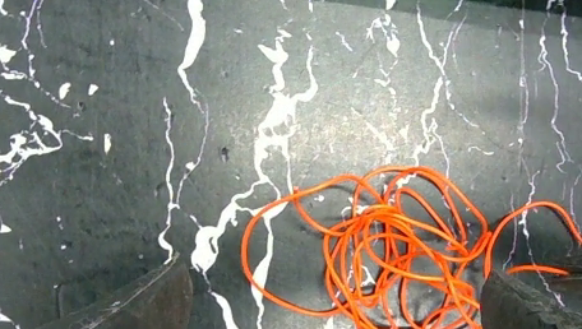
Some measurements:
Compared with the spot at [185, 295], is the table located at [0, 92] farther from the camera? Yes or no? Yes
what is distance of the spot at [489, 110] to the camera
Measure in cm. 27.1 cm
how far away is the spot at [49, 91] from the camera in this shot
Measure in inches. 9.9 in
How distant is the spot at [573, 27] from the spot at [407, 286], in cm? 15.9 cm
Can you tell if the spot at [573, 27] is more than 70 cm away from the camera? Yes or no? No
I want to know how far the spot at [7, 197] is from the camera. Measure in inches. 9.7 in
